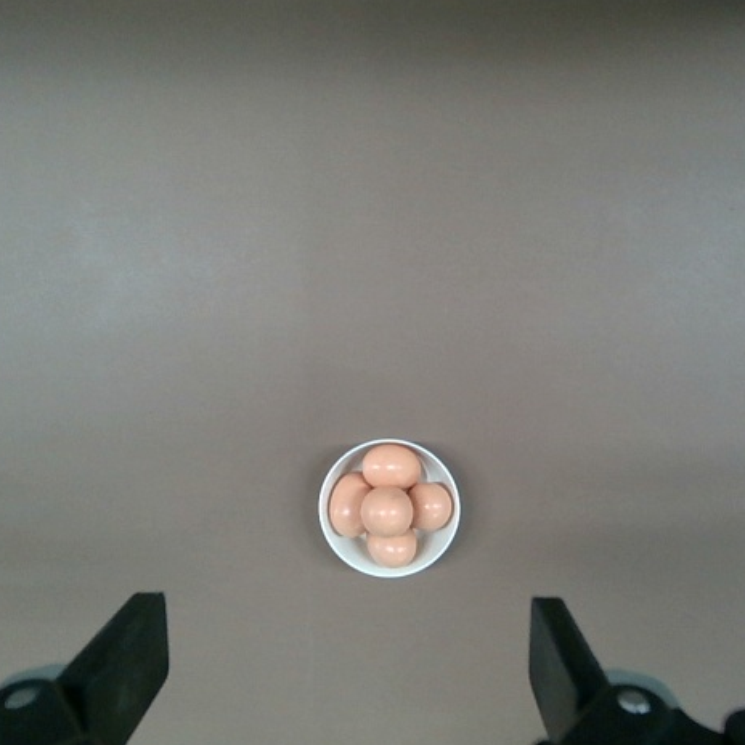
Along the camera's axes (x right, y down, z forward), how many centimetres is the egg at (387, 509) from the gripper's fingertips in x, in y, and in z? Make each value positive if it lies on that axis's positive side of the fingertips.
0.5, 4.4, 34.4
